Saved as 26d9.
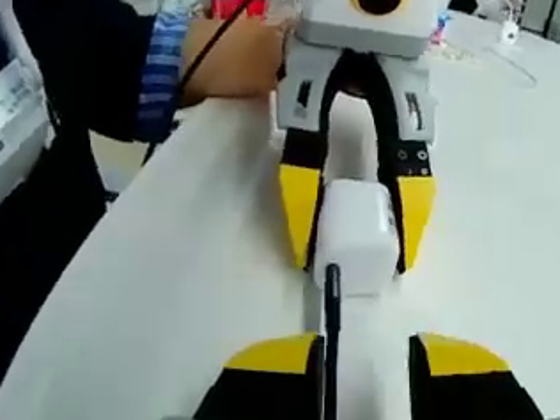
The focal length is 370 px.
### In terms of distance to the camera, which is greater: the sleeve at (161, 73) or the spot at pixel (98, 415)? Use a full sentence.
In this photo, of the sleeve at (161, 73) and the spot at pixel (98, 415), the more distant one is the sleeve at (161, 73).

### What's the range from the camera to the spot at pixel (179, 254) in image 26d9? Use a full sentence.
From the lens, the spot at pixel (179, 254) in image 26d9 is about 19.4 cm away.

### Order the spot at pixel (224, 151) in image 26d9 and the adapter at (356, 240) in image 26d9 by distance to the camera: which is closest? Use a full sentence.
In the comparison between the spot at pixel (224, 151) in image 26d9 and the adapter at (356, 240) in image 26d9, the closer to the camera is the adapter at (356, 240) in image 26d9.

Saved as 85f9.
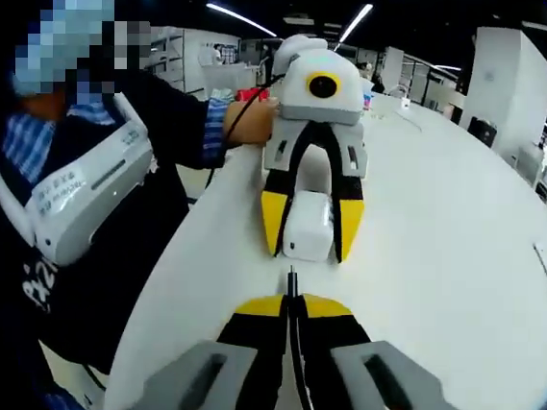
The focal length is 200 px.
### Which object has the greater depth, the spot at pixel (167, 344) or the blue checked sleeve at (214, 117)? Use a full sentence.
Between the spot at pixel (167, 344) and the blue checked sleeve at (214, 117), the greater distance from the camera belongs to the blue checked sleeve at (214, 117).

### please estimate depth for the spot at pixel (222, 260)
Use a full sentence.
The z-distance from the camera to the spot at pixel (222, 260) is 15.4 cm.

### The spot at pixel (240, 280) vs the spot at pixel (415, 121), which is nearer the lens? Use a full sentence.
Between the spot at pixel (240, 280) and the spot at pixel (415, 121), the lens is nearest to the spot at pixel (240, 280).

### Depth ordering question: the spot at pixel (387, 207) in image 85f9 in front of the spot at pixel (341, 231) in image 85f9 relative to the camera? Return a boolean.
False

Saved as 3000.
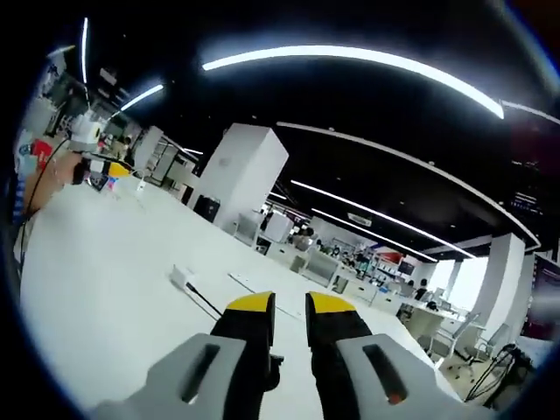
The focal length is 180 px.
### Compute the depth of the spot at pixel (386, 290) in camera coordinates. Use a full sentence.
The z-distance from the camera to the spot at pixel (386, 290) is 217.2 cm.

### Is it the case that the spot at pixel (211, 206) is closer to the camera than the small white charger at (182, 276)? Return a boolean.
False

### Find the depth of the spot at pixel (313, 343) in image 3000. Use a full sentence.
The depth of the spot at pixel (313, 343) in image 3000 is 6.8 cm.

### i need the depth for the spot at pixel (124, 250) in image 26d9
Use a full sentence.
The range from the camera to the spot at pixel (124, 250) in image 26d9 is 19.2 cm.

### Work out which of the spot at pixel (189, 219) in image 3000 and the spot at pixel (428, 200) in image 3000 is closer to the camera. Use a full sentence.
Measured from the camera, the closer of the spot at pixel (189, 219) in image 3000 and the spot at pixel (428, 200) in image 3000 is the spot at pixel (189, 219) in image 3000.

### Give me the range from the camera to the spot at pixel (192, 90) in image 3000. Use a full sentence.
The estimated depth of the spot at pixel (192, 90) in image 3000 from the camera is 289.4 cm.

